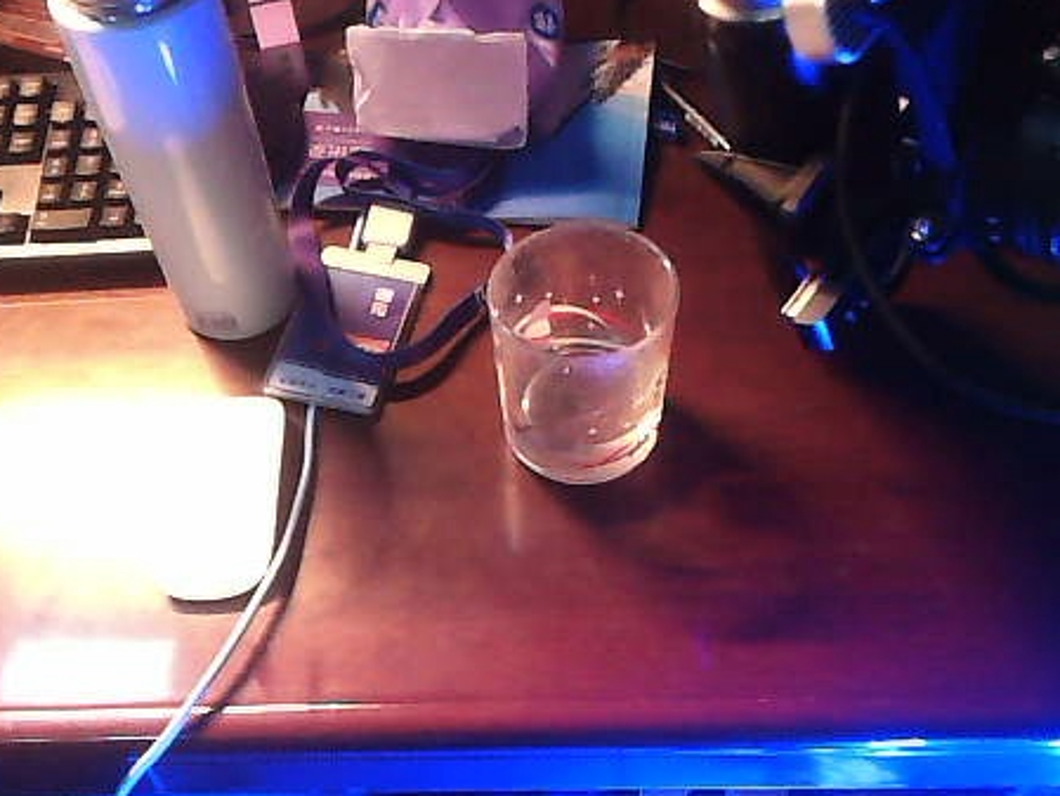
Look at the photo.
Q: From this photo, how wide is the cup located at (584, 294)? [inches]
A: Probably around 2.8 inches.
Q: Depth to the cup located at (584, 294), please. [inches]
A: Around 19.1 inches.
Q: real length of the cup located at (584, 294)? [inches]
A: close to 4.6 inches
